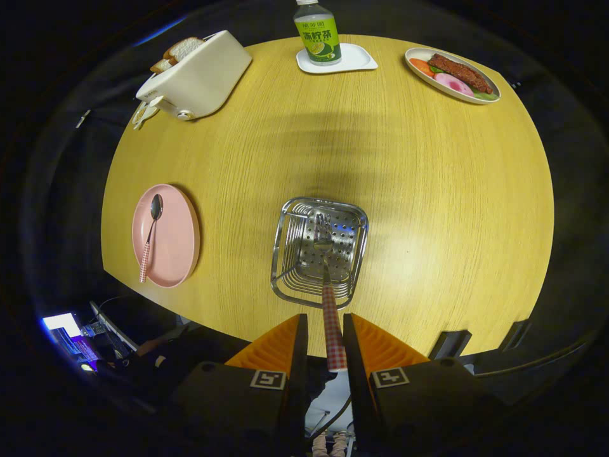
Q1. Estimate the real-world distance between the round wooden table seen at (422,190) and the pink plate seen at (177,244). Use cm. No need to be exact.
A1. 41

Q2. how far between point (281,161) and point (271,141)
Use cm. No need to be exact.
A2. 5

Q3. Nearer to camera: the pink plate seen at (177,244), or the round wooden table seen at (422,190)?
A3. round wooden table

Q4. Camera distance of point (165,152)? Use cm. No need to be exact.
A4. 36

